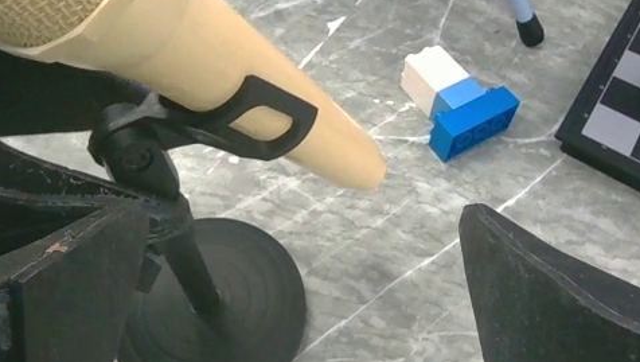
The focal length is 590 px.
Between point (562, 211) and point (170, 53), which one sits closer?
point (170, 53)

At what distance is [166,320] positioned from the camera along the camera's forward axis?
34.4cm

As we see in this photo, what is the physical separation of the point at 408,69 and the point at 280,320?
0.213 meters

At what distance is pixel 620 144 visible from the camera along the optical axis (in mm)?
418

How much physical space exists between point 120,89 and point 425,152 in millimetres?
262

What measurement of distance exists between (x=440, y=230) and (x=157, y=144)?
0.242 metres

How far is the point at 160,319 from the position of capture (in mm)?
344

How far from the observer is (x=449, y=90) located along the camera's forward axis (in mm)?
424

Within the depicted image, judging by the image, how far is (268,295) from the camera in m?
0.354

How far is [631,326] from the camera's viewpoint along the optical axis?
7.3 cm

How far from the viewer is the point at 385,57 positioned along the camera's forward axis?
483mm

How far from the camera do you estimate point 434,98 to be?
428mm

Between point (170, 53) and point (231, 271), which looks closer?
point (170, 53)

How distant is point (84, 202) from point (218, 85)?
0.178 feet

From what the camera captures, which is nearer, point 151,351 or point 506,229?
point 506,229

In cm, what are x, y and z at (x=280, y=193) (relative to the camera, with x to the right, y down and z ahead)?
(-2.8, 0.8, 40.7)

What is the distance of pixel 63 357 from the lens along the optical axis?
108 millimetres

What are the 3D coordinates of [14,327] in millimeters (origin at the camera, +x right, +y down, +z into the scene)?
(-47, 22, 91)

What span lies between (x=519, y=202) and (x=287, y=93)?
0.261m

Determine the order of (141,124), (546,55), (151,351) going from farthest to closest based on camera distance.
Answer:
(546,55) > (151,351) > (141,124)

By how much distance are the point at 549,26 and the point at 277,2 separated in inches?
9.62

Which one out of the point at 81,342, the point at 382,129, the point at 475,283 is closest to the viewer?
the point at 81,342

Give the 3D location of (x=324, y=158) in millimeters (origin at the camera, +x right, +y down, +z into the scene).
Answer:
(2, -10, 245)
